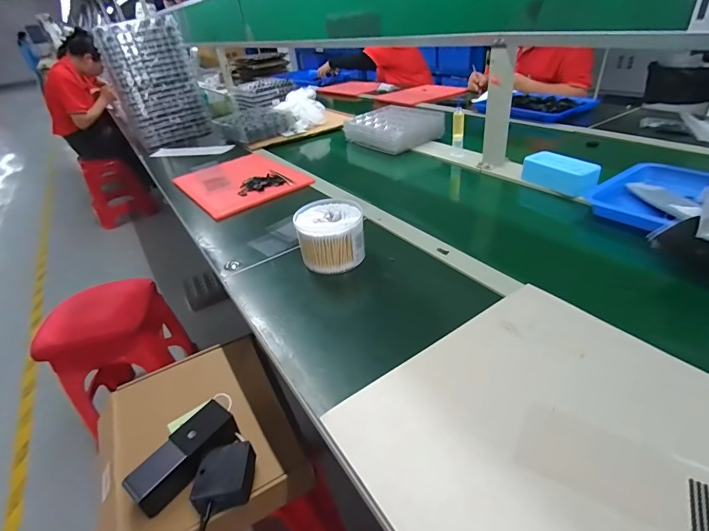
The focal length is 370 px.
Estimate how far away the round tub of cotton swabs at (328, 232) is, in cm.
61.3
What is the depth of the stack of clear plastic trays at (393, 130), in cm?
113.4
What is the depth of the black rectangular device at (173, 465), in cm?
55.7
